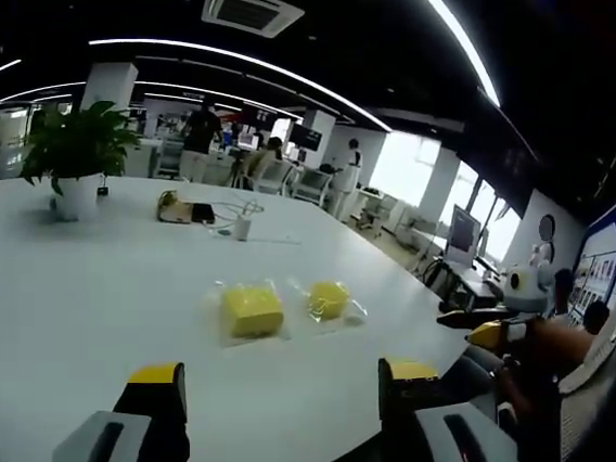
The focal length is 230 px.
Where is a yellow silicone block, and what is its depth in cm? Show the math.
Location: (252, 310)
Edge pixels: (222, 312), (282, 312)
Size in pixels = 282 - 222 = 60 px
True size ≈ 9.5 cm
Distance = focal length × true size / size in pixels = 230 × 9.5 / 60 = 36.4 cm
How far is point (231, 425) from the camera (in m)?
0.207
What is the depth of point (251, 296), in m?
0.374
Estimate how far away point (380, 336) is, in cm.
43.3
